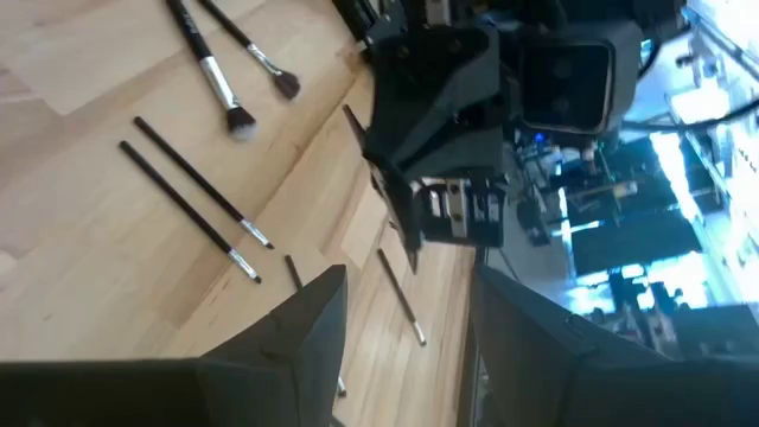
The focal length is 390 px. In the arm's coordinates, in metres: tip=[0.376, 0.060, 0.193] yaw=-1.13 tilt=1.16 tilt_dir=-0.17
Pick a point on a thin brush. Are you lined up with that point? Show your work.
Thin brush: at (125, 146)
Spot straight below the gripper: (105, 350)
Offset right in the picture ≈ -0.029 m, ignoring height (the point only appears right of the landing spot because of the viewpoint)
Offset up in the picture ≈ 0.126 m
Picture right, in the arm's axes = (cos(yaw), sin(yaw)) = (cos(-1.13), sin(-1.13)) = (0.427, -0.904)
Picture up, in the arm's axes = (-sin(yaw), cos(yaw)) = (0.904, 0.427)
Move = offset right × picture right + offset up × picture up = -0.029 × (0.427, -0.904) + 0.126 × (0.904, 0.427) = (0.102, 0.080) m
Goal = tip + move = (0.376, 0.060) + (0.102, 0.080) = (0.478, 0.140) m
Distance to move = √(0.102² + 0.080²) = 0.130 m
Lined up (within 0.02 m)? 0.130 ≥ 0.02, so no
